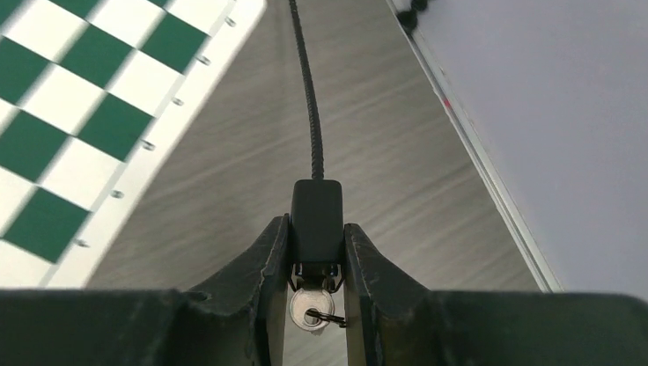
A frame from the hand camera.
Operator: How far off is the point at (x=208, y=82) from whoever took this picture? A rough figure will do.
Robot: about 28 cm
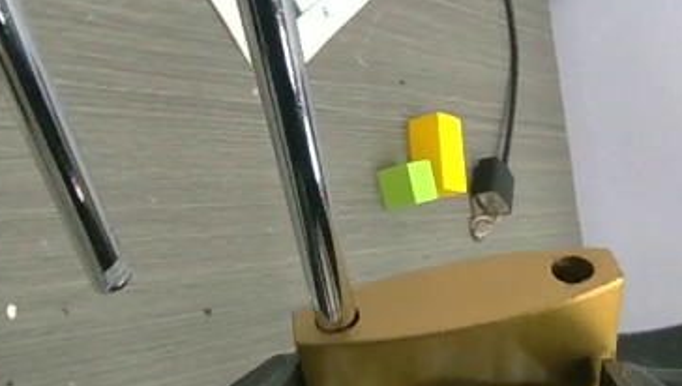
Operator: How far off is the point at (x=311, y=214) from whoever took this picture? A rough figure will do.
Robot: about 12 cm
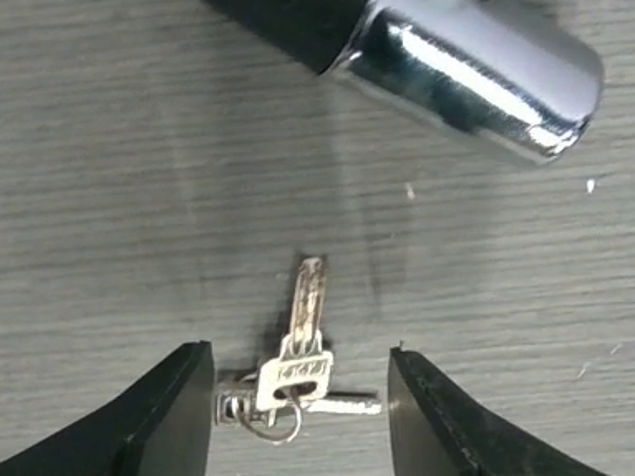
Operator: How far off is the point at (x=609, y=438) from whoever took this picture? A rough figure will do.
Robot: about 19 cm
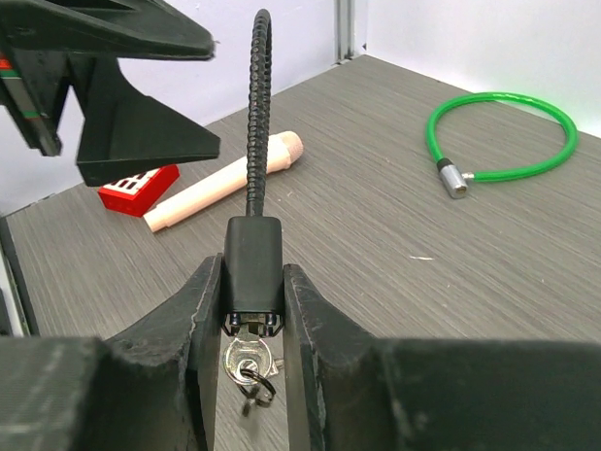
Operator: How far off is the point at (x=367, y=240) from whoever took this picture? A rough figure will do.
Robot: about 48 cm
